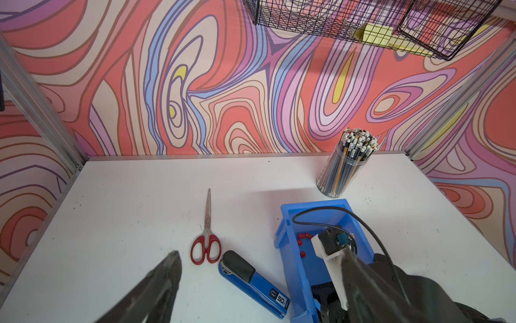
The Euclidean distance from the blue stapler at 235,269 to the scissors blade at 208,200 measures 7.6in.
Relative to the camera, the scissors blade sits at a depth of 18.7in.
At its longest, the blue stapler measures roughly 5.7in.
